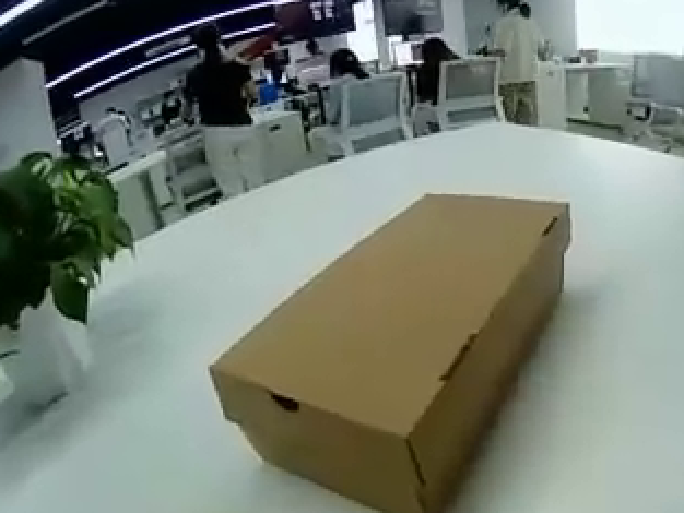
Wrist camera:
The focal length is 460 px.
The point at x=643, y=365 sits 295 mm from the camera.
The point at x=289, y=166 appears at a camera distance of 3125 mm.
From the viewpoint of this photo, the point at x=593, y=184 is 679 mm away.
The point at x=551, y=380 lies at roughly 314 mm from the camera.
Measured from the camera, the point at x=245, y=97 is 2752 mm away.
Of the point at x=162, y=153 and the point at x=545, y=282, the one sitting further away is the point at x=162, y=153.
